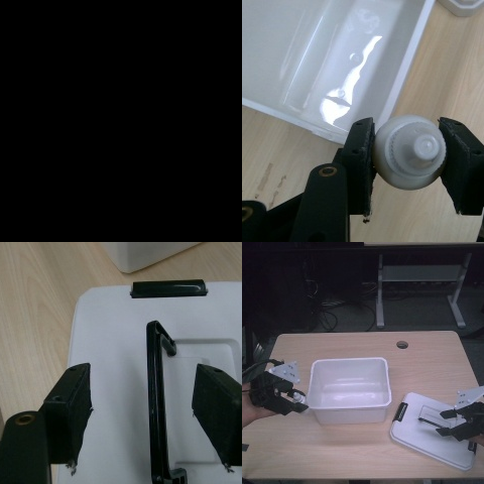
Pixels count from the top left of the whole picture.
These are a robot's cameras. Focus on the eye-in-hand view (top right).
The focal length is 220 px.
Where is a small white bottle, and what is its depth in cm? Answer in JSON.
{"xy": [408, 159], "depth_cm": 8.0}
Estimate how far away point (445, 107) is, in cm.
30.4
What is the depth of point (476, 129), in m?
0.297
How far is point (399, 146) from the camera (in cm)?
8.2
